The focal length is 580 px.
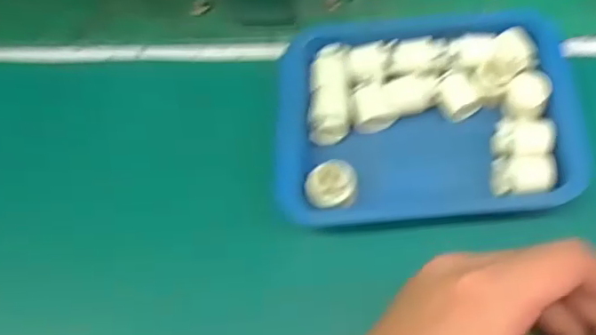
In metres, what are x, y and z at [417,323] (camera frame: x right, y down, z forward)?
(0.044, 0.057, 0.211)

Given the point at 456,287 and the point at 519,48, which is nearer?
the point at 456,287

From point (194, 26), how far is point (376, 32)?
0.12 meters

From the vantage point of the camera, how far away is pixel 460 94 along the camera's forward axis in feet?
0.99

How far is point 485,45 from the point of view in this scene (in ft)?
1.00

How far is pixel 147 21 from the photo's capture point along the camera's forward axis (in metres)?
0.39

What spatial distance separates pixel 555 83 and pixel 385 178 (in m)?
0.11

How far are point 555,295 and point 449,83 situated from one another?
0.14 metres

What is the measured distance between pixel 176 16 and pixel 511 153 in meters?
0.23

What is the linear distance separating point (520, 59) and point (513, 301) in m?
0.15

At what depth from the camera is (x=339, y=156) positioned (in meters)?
0.32

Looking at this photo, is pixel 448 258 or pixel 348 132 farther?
pixel 348 132

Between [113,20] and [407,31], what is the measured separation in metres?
0.19

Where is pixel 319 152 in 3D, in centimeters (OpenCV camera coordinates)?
(1.2, -0.8, 31.7)

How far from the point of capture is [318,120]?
0.31 meters

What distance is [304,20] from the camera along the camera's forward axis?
1.182 ft

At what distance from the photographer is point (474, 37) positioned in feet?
1.01

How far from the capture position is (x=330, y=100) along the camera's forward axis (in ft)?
1.04

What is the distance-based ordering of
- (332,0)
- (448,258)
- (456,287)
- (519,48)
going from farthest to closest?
(332,0), (519,48), (448,258), (456,287)

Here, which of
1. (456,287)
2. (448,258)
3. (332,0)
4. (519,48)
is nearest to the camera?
(456,287)

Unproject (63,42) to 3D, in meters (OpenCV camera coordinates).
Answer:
(-0.140, -0.079, 0.389)

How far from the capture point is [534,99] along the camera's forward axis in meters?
0.28

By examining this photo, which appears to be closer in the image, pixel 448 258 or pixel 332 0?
pixel 448 258
